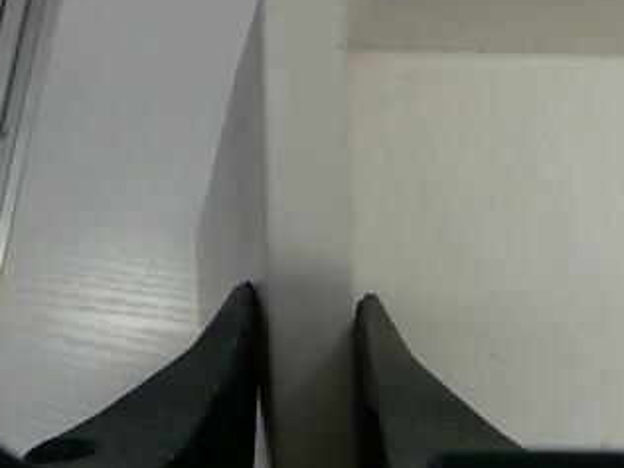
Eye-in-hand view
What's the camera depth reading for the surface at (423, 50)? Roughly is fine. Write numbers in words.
Seventeen centimetres.
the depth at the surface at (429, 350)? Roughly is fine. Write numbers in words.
Sixteen centimetres.
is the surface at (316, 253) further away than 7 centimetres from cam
Yes.
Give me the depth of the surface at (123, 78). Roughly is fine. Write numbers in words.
Thirty-nine centimetres.
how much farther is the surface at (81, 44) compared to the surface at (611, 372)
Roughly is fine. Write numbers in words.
Twenty-three centimetres.
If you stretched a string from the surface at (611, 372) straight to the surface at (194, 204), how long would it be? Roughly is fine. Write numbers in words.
Twenty-six centimetres.
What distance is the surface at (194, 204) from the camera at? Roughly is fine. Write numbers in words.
Thirty-nine centimetres.
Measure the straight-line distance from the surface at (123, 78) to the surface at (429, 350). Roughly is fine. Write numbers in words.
Twenty-eight centimetres.
